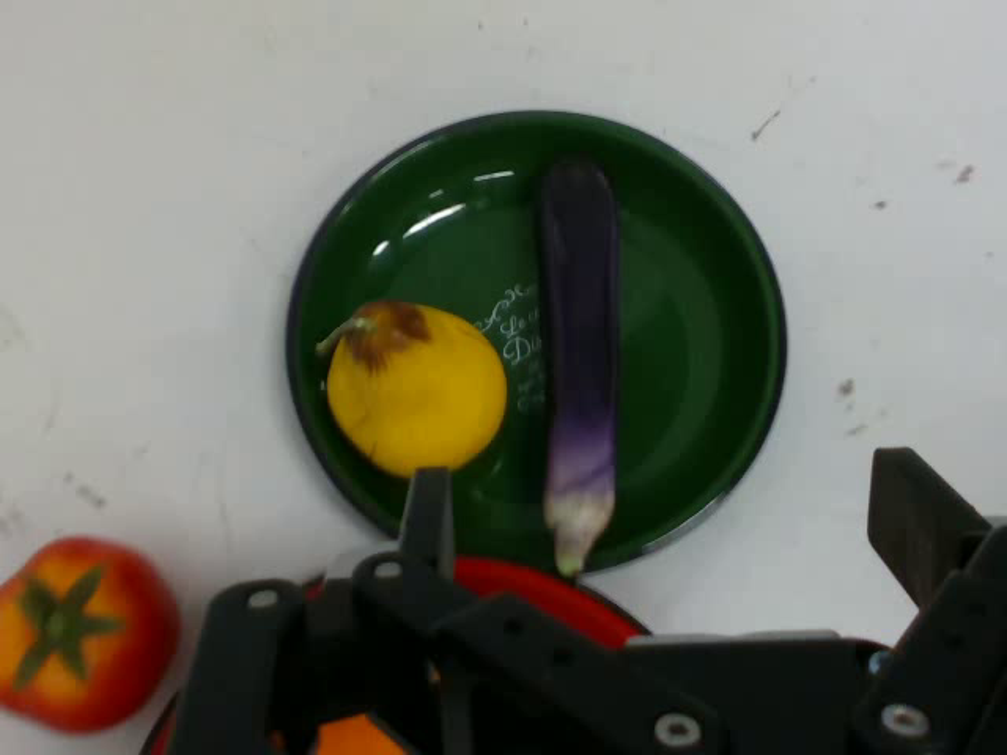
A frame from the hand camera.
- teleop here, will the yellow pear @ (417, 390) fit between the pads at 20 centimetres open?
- yes
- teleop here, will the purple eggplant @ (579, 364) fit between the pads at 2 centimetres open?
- no
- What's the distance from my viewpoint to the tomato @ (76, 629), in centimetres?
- 35.1 centimetres
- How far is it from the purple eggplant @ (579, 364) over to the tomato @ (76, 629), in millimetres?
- 220 millimetres
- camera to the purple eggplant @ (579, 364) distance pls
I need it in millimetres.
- 409 millimetres
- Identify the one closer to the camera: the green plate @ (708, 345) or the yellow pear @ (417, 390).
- the yellow pear
